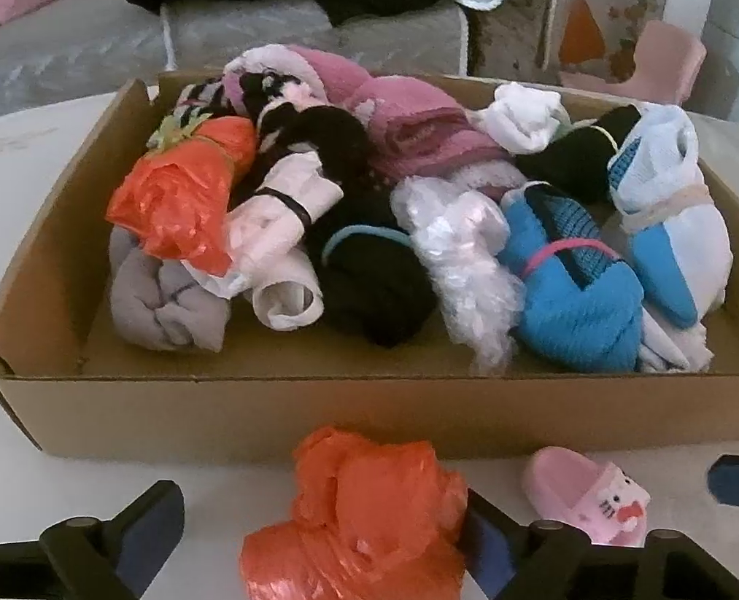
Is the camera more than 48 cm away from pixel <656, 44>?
Yes.
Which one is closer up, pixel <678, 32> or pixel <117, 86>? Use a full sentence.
Looking at pixel <678, 32> and pixel <117, 86>, what sits nearer the lens is pixel <117, 86>.
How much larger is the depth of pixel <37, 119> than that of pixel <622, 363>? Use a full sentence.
From the viewpoint, pixel <37, 119> is farther than pixel <622, 363> by approximately 19.0 cm.
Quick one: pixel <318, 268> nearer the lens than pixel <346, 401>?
No.
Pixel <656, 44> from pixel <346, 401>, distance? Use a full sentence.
A straight line from pixel <656, 44> to pixel <346, 401> would be 148.2 cm long.
